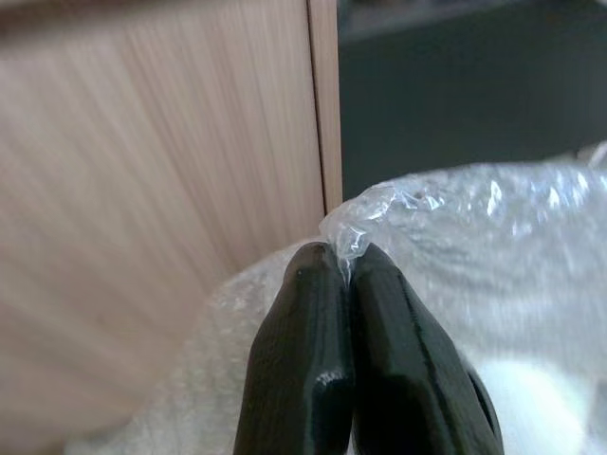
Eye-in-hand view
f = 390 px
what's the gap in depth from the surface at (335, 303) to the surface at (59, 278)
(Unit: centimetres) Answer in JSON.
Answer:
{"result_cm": 24.0}
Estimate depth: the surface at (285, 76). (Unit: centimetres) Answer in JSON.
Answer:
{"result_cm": 24.3}
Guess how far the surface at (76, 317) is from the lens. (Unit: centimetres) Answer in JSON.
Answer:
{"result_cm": 35.4}
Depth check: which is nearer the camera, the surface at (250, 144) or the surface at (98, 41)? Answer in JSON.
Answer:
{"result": "surface at (98, 41)"}
